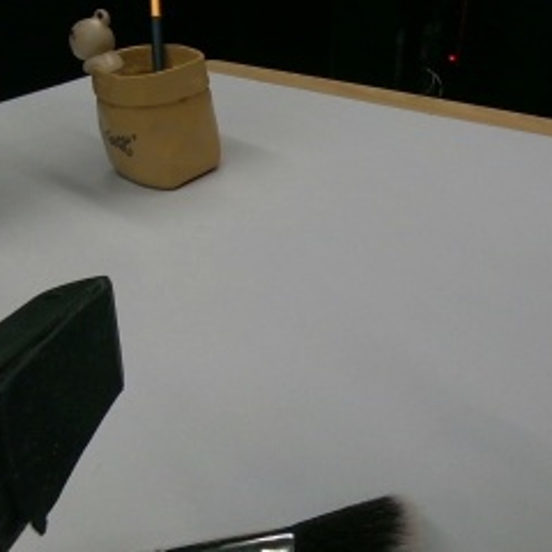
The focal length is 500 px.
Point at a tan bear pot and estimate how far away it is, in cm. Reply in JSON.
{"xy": [159, 111], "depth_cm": 30.9}
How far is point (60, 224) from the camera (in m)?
0.310
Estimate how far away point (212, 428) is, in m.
0.183
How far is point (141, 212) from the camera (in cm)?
31.5
